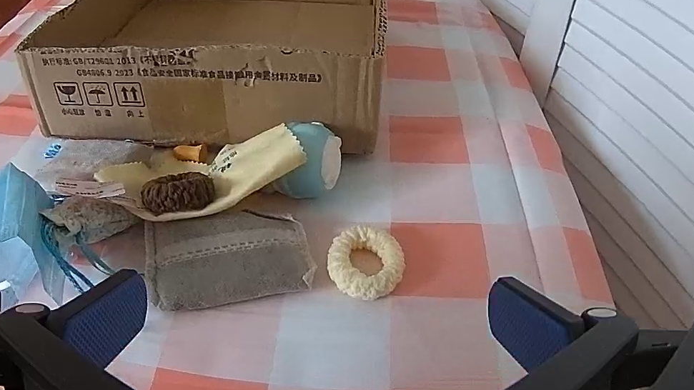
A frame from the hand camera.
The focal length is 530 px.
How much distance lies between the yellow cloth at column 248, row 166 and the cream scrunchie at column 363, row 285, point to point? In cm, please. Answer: 9.3 centimeters.
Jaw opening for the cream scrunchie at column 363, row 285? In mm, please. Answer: 41 millimeters.
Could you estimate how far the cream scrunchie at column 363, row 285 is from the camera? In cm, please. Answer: 27.1 centimeters.
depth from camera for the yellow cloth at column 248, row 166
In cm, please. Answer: 30.0 centimeters.
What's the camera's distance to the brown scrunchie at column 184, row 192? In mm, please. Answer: 278 millimeters.
